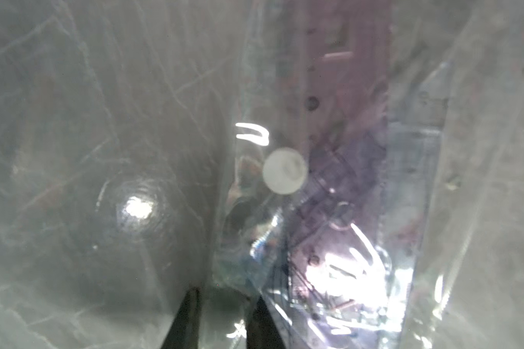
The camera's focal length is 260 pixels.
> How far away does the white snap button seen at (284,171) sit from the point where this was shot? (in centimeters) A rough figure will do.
8 centimeters
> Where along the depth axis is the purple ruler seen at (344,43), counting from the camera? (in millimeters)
76 millimeters
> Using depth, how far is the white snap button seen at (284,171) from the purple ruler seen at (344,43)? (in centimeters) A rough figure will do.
4 centimeters
